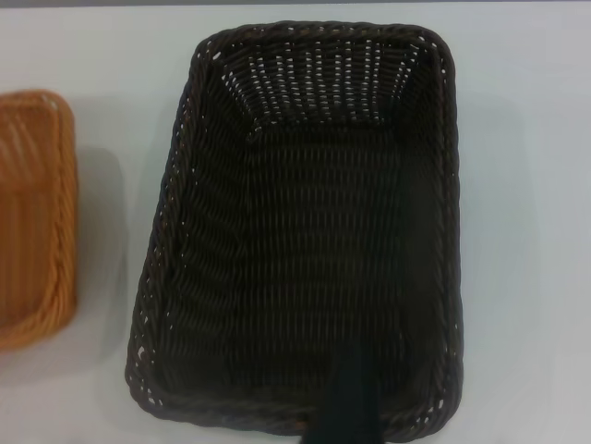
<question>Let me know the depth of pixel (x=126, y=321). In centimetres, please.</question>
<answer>45.6 cm</answer>
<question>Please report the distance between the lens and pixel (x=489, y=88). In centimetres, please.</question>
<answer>52.6 cm</answer>
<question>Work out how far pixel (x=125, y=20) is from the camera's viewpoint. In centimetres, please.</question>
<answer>60.3 cm</answer>
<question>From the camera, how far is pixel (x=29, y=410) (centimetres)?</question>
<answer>43.4 cm</answer>
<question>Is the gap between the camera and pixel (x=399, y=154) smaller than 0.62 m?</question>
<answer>Yes</answer>
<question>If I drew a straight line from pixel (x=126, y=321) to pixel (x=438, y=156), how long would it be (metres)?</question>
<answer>0.273 m</answer>
